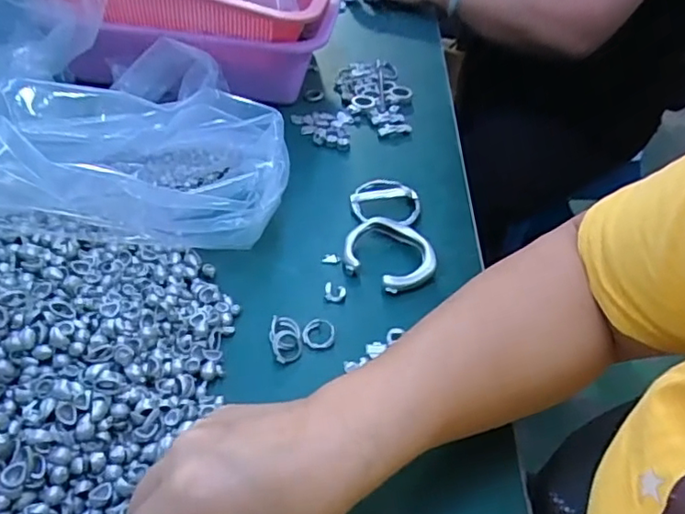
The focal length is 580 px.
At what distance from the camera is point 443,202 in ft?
1.69

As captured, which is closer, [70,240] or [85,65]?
[70,240]

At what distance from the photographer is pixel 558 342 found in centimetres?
30.4

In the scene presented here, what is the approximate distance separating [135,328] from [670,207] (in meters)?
0.30

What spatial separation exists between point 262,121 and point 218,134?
0.04m

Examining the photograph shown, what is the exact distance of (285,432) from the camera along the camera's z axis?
0.26 m

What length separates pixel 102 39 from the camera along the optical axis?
0.56 meters

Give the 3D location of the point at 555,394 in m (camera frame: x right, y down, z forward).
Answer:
(0.114, 0.074, 0.314)

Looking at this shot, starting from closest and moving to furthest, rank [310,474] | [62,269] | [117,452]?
[310,474] < [117,452] < [62,269]

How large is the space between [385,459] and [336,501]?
0.03 meters

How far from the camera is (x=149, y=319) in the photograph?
0.37m

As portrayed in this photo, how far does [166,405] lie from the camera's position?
13.19 inches

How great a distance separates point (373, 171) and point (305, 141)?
0.08 metres

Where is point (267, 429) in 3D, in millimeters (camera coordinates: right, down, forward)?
(-33, 77, 260)

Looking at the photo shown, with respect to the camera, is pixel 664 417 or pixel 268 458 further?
pixel 268 458

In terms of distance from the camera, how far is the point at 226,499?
0.23 m

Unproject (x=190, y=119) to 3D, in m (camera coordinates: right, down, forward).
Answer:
(-0.119, -0.108, 0.458)

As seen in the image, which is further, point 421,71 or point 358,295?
point 421,71

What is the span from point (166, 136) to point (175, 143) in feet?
0.04

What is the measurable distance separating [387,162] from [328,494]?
363mm

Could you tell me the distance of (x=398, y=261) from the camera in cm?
46.1

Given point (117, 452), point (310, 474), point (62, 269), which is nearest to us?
point (310, 474)

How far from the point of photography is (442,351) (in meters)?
0.29
